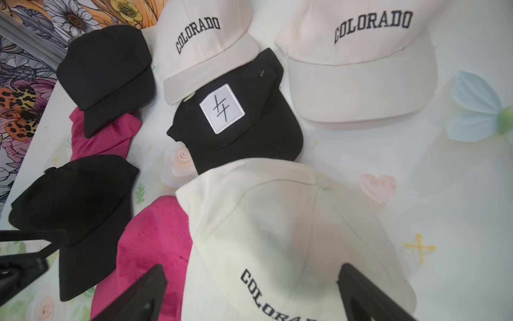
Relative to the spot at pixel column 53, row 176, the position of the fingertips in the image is lower.
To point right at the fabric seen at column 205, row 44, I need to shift 8.0 cm left and 12.6 cm up.
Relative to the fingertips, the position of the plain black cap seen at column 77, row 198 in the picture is higher.
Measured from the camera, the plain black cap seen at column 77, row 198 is 30.2 cm away.
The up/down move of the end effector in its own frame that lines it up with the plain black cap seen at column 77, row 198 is 9.0 cm down.
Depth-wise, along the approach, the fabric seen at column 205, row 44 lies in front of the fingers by 28.9 cm.
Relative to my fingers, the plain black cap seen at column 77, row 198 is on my left.
